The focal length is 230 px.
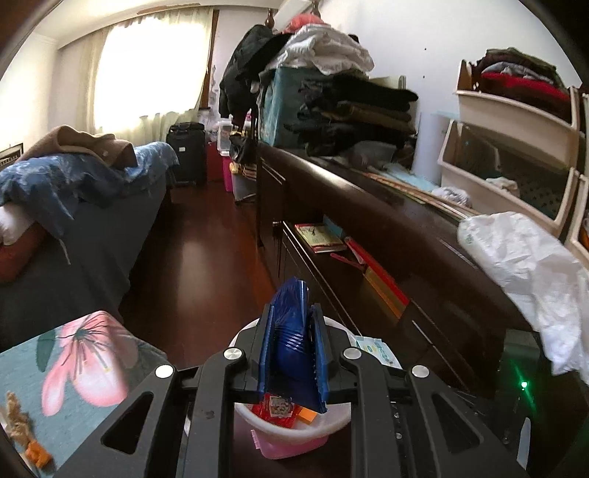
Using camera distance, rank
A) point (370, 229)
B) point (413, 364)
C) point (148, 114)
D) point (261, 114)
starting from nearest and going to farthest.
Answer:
1. point (413, 364)
2. point (370, 229)
3. point (261, 114)
4. point (148, 114)

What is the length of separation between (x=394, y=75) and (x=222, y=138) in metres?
1.719

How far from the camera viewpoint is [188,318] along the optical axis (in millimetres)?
871

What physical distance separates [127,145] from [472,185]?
3.386ft

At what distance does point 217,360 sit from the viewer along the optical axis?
0.071m

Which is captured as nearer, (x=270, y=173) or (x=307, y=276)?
(x=307, y=276)

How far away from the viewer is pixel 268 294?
105.5 centimetres

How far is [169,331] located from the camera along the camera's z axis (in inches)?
31.23

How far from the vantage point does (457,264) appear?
7.97 inches

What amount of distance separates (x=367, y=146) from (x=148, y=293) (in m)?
1.105

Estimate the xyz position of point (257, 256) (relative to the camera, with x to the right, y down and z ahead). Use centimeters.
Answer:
(-19.1, 2.4, 130.4)

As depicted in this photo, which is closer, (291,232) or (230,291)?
(291,232)

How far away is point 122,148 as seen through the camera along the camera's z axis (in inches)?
23.18

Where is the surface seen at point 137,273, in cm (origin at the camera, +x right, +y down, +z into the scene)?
(-85.7, 11.5, 104.9)

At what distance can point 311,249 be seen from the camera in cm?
69.4

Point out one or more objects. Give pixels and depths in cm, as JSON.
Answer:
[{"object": "wrapper", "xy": [291, 331], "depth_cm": 10.0}]

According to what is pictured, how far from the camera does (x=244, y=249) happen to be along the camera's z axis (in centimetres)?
136.0

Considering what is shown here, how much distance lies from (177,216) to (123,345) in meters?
1.666
